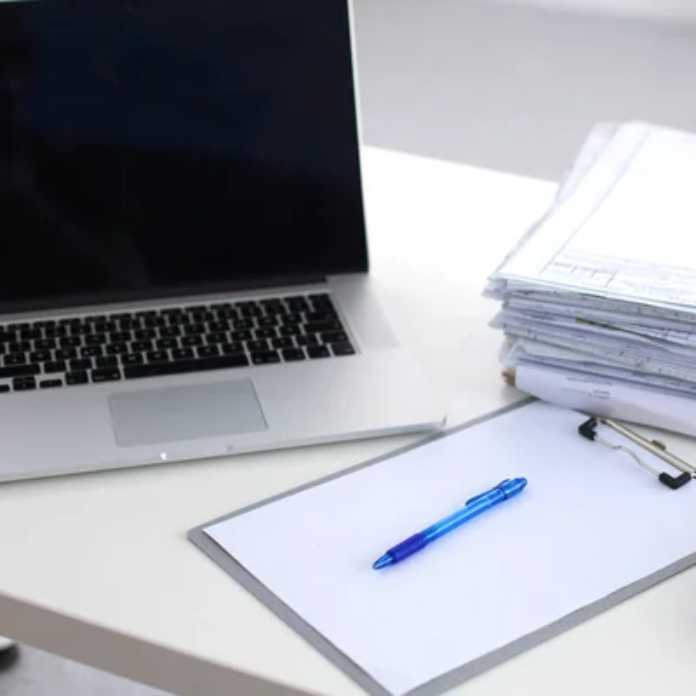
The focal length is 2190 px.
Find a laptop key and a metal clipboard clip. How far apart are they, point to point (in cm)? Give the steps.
Laptop key: at (185, 366), depth ≈ 153.9 cm
Metal clipboard clip: at (644, 444), depth ≈ 148.7 cm
Gap in the image plane ≈ 32.4 cm
Depth gap = 153.9 - 148.7 = 5.2 cm
Distance = √(gap in the image plane² + depth gap²) = √(32.4² + 5.2²) = 32.8 cm
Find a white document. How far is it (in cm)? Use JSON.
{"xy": [693, 221], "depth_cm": 162.5}
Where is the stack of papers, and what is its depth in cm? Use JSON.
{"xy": [691, 281], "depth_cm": 153.1}
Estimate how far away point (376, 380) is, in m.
1.535
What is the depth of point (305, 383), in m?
1.525
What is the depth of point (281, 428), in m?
1.477
